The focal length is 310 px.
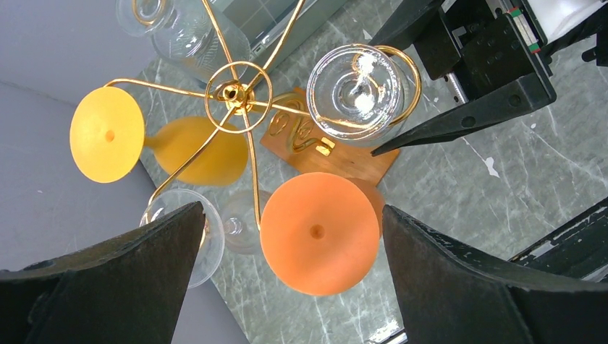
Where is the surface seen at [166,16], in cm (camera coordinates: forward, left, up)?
(24.5, 10.8, 12.3)

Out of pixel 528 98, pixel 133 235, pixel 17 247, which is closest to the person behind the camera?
pixel 133 235

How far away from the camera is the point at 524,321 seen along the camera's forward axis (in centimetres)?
5.4

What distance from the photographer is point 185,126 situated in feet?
1.037

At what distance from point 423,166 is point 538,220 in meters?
0.177

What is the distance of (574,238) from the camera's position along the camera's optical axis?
0.434 m

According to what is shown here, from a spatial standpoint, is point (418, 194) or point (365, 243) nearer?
point (365, 243)

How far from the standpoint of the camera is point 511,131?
46.7 cm

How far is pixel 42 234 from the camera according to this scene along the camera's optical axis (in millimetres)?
418

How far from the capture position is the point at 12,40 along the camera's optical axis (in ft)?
1.631

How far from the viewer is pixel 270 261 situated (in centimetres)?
19.7

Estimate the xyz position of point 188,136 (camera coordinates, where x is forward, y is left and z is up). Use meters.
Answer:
(0.307, 0.114, 0.034)

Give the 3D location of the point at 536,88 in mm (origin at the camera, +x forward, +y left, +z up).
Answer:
(179, -134, 48)

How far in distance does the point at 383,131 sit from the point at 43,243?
47.2cm

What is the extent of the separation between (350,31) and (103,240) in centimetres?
53.7

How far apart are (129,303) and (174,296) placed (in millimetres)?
31

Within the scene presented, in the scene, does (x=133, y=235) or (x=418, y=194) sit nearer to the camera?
(x=133, y=235)

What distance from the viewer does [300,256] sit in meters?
0.194

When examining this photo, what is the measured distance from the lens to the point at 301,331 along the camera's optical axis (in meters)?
0.534

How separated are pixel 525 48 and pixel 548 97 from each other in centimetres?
3.2

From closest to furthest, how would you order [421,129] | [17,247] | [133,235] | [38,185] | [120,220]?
[133,235] < [421,129] < [17,247] < [38,185] < [120,220]

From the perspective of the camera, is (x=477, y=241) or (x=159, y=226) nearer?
(x=159, y=226)

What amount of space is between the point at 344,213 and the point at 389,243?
5.6 centimetres
